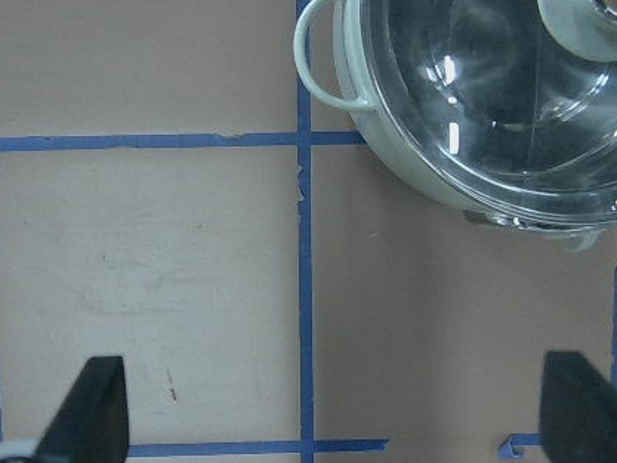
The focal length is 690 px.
The distance from the camera to point (292,315) is 523 millimetres.
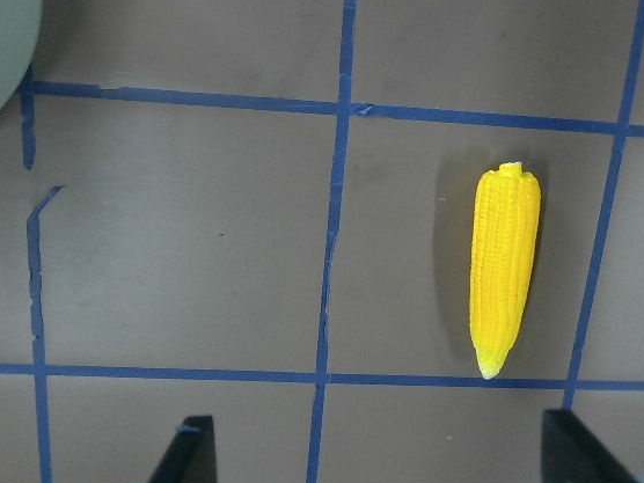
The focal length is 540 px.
The distance from the camera to point (372,368) is 494 millimetres.
